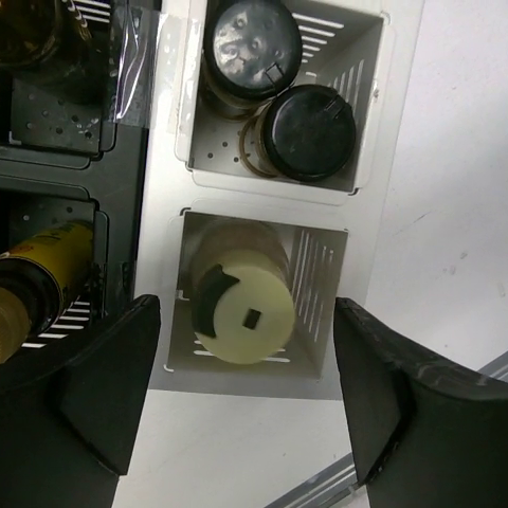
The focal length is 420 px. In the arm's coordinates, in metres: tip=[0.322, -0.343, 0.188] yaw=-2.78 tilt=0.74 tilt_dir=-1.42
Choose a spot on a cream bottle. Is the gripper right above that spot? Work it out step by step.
Cream bottle: pixel (243, 313)
Spot straight below the gripper: (234, 285)
Gap right in the image ~ 0.004 m
Gap up in the image ~ -0.013 m
Image right, in the arm's axes = (cos(yaw), sin(yaw)) = (cos(-2.78), sin(-2.78)) = (-0.935, -0.354)
Image up, in the arm's axes = (-sin(yaw), cos(yaw)) = (0.354, -0.935)
Move = gap right * image right + gap up * image up = 0.004 * (-0.935, -0.354) + (-0.013) * (0.354, -0.935) = (-0.008, 0.011) m
New position = tip + move = (0.322, -0.343) + (-0.008, 0.011) = (0.314, -0.332) m
Length of the move = sqrt((-0.008)**2 + 0.011**2) = 0.014 m
Lined up (within 0.02 m)? 0.014 < 0.02, so yes
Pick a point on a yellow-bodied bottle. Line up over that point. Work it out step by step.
Yellow-bodied bottle: pixel (30, 277)
Spot straight below the gripper: (234, 285)
Gap right in the image ~ -0.083 m
Gap up in the image ~ 0.006 m
Image right, in the arm's axes = (cos(yaw), sin(yaw)) = (cos(-2.78), sin(-2.78)) = (-0.935, -0.354)
Image up, in the arm's axes = (-sin(yaw), cos(yaw)) = (0.354, -0.935)
Move = gap right * image right + gap up * image up = -0.083 * (-0.935, -0.354) + 0.006 * (0.354, -0.935) = (0.080, 0.024) m
New position = tip + move = (0.322, -0.343) + (0.080, 0.024) = (0.402, -0.319) m
Length of the move = sqrt(0.080**2 + 0.024**2) = 0.084 m
Lined up to begin with (within 0.02 m)? 0.084 >= 0.02, so no
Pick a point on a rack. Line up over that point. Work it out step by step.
Rack: pixel (374, 159)
Spot straight below the gripper: (234, 285)
Gap right in the image ~ 0.063 m
Gap up in the image ~ 0.054 m
Image right, in the arm's axes = (cos(yaw), sin(yaw)) = (cos(-2.78), sin(-2.78)) = (-0.935, -0.354)
Image up, in the arm's axes = (-sin(yaw), cos(yaw)) = (0.354, -0.935)
Move = gap right * image right + gap up * image up = 0.063 * (-0.935, -0.354) + 0.054 * (0.354, -0.935) = (-0.040, -0.073) m
New position = tip + move = (0.322, -0.343) + (-0.040, -0.073) = (0.282, -0.416) m
Length of the move = sqrt((-0.040)**2 + (-0.073)**2) = 0.083 m
Lined up to begin with (within 0.02 m)? 0.083 >= 0.02, so no
